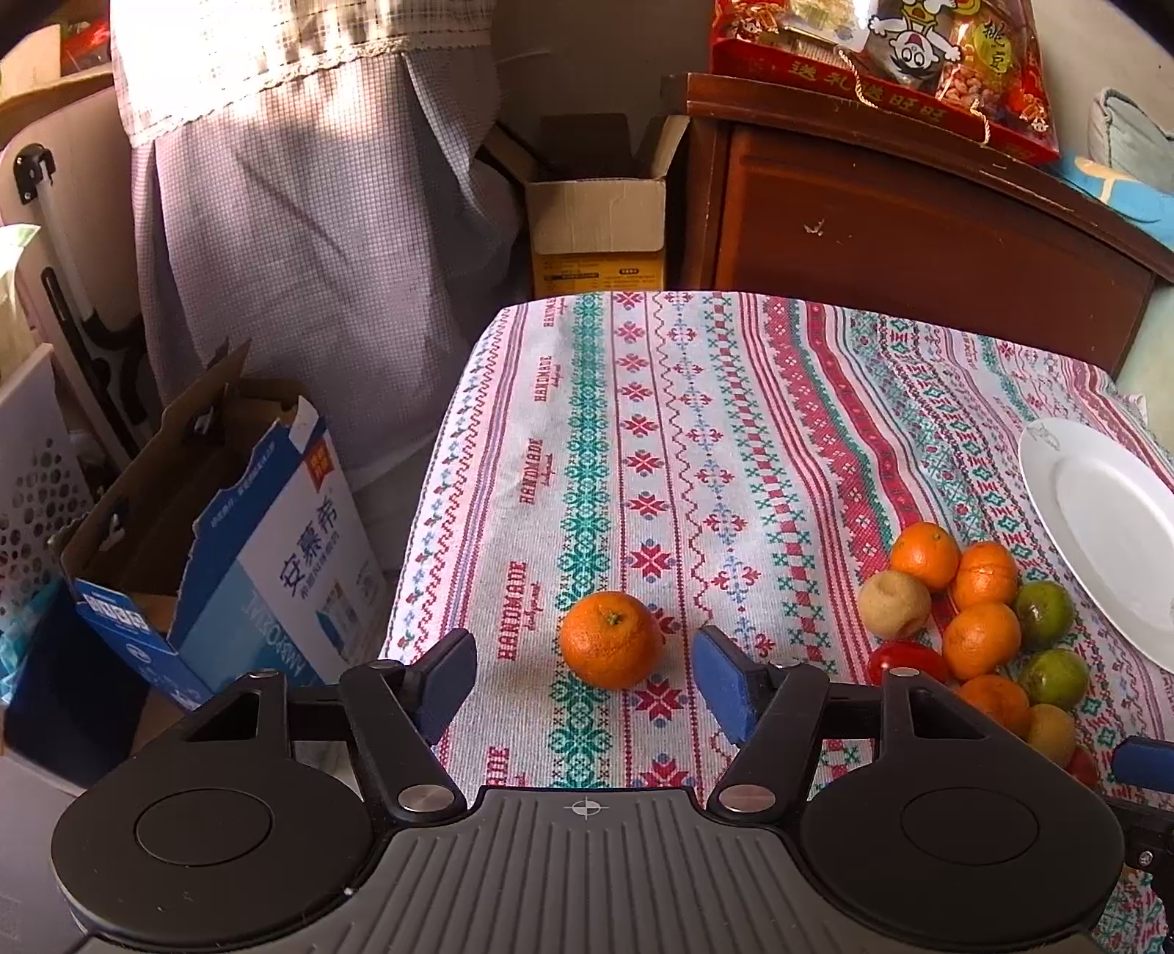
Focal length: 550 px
Input: If the image were mirrored left to right before planning, on which side, left or right, would the cardboard box located at <226, 558> appear?
Output: right
Input: If the cardboard box located at <226, 558> gets towed away from the middle of the image, which side goes first, left or right?
Output: left
